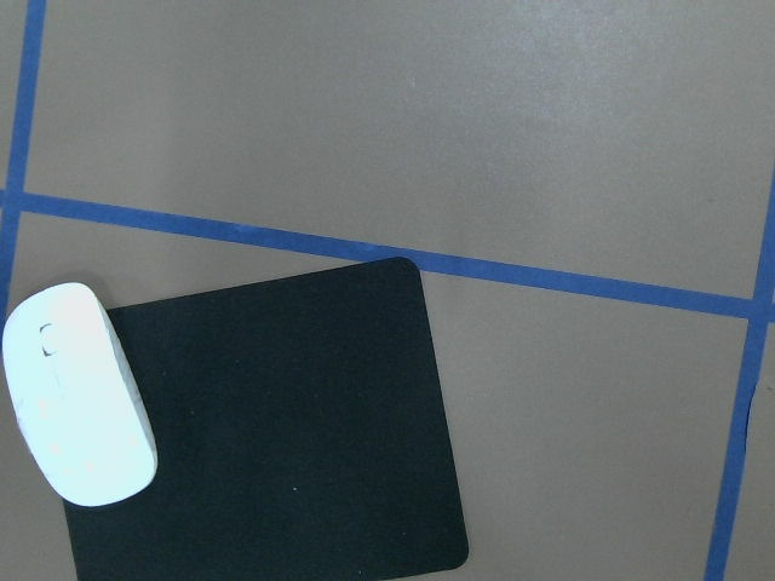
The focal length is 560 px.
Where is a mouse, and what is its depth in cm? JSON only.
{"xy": [81, 416], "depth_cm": 27.6}
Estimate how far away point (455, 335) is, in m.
0.289
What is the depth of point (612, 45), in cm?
28.3
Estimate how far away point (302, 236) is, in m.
0.292
